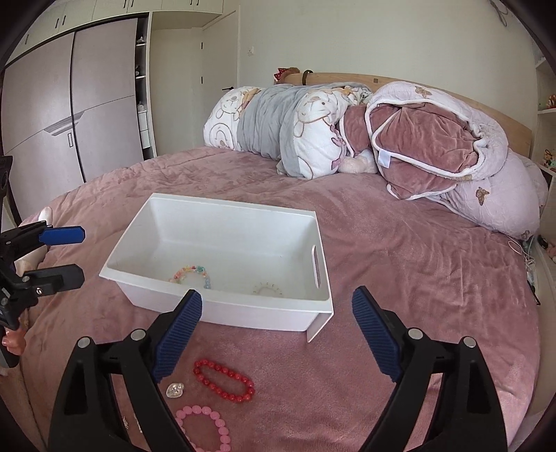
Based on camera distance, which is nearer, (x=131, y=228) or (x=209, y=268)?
(x=131, y=228)

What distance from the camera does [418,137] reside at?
557mm

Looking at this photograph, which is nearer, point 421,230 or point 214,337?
point 214,337

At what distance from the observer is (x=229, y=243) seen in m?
0.385

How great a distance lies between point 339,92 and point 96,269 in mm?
1001

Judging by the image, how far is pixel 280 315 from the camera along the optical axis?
24.6cm

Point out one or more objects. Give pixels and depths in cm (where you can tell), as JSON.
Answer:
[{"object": "white bin", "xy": [222, 313], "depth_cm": 25.0}, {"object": "colourful bead bracelet", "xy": [189, 270]}, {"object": "pale bead bracelet", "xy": [268, 285]}, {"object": "wardrobe", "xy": [70, 115]}, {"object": "clear charm", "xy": [174, 389]}, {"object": "pink bracelet", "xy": [196, 409]}]

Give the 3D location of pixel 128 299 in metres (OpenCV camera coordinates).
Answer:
(-0.240, 0.109, 0.268)

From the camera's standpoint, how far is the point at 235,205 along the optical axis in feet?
1.109

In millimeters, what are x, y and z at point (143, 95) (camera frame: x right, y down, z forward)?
(-1381, -1402, 1539)

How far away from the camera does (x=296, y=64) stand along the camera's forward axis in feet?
4.286

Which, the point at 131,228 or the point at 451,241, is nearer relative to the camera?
the point at 131,228

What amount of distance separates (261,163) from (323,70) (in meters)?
0.958

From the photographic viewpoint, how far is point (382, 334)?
0.075 m

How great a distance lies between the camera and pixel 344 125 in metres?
0.750

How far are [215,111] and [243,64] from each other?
43.96 inches

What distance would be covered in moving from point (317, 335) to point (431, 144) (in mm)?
680

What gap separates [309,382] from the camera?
0.223 meters
